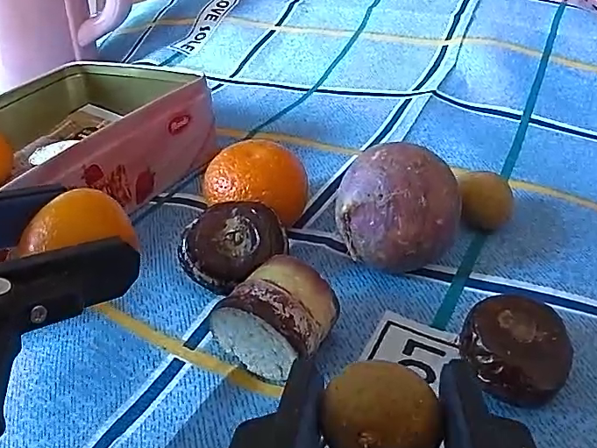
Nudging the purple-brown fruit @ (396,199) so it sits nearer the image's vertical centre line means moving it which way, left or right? left
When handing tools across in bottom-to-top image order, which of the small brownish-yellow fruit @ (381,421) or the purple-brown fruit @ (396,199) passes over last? the purple-brown fruit
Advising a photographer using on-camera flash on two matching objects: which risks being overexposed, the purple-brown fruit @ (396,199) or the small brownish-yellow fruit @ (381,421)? the small brownish-yellow fruit
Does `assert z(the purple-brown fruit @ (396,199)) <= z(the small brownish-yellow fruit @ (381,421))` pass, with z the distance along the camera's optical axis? no
